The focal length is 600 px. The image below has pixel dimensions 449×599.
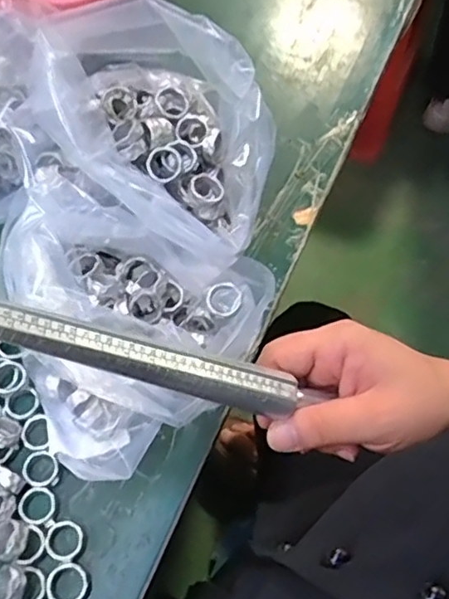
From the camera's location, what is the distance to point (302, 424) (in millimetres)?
290

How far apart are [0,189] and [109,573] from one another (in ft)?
0.881

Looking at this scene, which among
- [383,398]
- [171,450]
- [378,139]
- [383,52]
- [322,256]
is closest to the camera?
[383,398]

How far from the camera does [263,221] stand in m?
0.432

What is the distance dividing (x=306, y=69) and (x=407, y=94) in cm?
91.8

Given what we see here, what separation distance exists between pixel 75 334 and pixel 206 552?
0.812 metres

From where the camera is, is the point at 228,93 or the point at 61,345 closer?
the point at 61,345

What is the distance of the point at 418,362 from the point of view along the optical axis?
304 mm

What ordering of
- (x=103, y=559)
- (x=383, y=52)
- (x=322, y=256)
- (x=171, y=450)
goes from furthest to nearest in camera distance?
1. (x=322, y=256)
2. (x=383, y=52)
3. (x=171, y=450)
4. (x=103, y=559)

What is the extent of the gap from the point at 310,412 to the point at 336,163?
0.231 meters

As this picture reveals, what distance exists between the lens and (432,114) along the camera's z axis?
1417 millimetres

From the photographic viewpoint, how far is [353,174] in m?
1.355

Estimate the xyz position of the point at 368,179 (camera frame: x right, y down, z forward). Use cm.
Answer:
(32.3, -26.4, 136.4)

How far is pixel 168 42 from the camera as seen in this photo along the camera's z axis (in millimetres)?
367

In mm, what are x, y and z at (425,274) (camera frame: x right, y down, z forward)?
(416, -47, 1244)

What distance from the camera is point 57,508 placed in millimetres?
333

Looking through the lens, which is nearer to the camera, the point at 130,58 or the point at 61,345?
the point at 61,345

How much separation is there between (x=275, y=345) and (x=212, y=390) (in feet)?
0.188

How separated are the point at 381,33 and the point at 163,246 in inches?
12.11

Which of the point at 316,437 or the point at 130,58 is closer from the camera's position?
the point at 316,437

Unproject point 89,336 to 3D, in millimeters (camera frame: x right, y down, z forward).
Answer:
(-52, 15, 229)

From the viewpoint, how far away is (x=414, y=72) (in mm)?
1290

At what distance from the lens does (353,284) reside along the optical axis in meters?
1.204
